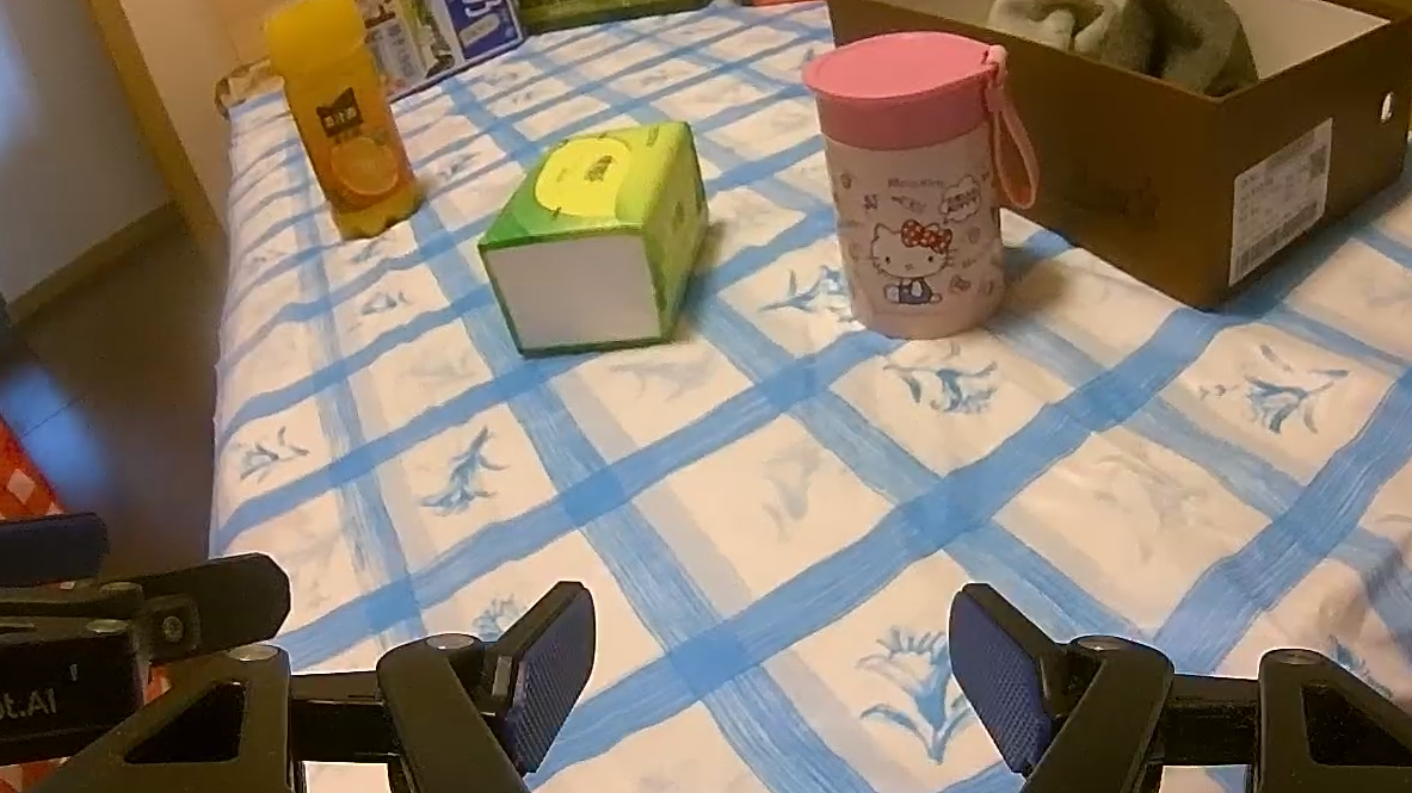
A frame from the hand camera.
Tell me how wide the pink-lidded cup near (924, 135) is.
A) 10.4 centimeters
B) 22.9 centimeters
A
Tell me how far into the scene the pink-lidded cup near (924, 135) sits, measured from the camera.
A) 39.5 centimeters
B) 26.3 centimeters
A
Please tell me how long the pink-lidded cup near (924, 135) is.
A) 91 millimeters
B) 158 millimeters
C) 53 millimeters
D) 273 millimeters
B
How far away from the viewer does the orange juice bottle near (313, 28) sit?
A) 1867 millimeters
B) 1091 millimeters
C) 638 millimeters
C
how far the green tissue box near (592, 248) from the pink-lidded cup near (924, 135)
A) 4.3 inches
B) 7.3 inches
B
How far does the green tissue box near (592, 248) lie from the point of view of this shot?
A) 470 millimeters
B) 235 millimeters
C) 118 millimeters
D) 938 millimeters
A
